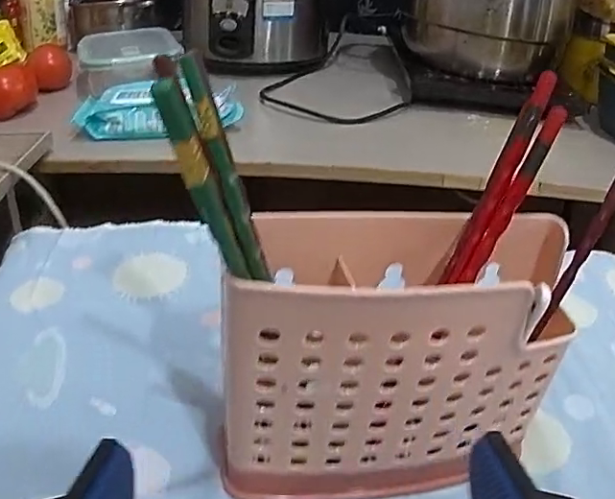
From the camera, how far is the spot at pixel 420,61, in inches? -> 33.7
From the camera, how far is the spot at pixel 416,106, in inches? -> 32.2
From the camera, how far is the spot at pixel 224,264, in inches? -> 9.3
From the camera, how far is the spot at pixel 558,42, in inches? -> 31.5
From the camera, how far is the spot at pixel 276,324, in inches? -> 9.6
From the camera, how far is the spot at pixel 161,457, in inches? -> 12.6
